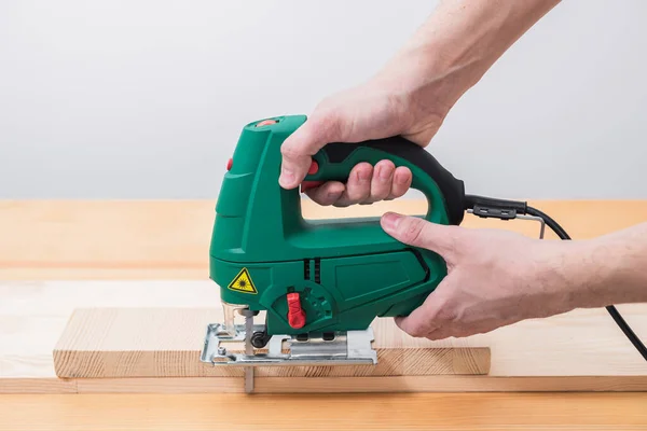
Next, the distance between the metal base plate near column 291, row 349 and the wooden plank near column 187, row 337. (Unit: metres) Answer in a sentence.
In the real scene, the metal base plate near column 291, row 349 and the wooden plank near column 187, row 337 are separated by 0.094 m, point to point.
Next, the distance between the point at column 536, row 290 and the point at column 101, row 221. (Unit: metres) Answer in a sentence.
In the real scene, the point at column 536, row 290 and the point at column 101, row 221 are separated by 0.530 m, point to point.
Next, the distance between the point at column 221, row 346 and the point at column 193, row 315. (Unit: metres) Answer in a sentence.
In the real scene, the point at column 221, row 346 and the point at column 193, row 315 are separated by 0.063 m, point to point.
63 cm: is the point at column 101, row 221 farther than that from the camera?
yes
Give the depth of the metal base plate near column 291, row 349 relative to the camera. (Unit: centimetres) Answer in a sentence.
The z-distance from the camera to the metal base plate near column 291, row 349 is 103.1 cm.
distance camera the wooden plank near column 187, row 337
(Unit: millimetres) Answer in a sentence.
The wooden plank near column 187, row 337 is at a depth of 1061 mm.
